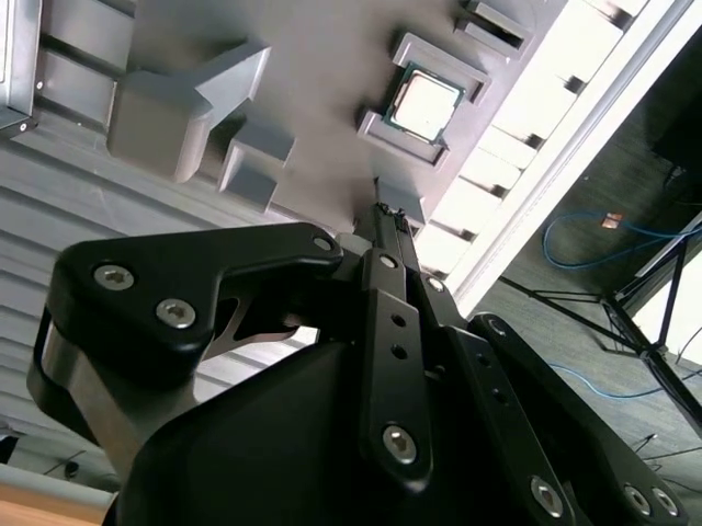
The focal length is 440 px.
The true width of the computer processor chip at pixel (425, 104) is 0.034 m.
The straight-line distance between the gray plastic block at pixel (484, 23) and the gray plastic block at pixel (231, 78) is 0.135 m.
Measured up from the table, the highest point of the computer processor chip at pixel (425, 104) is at 0.021 m.
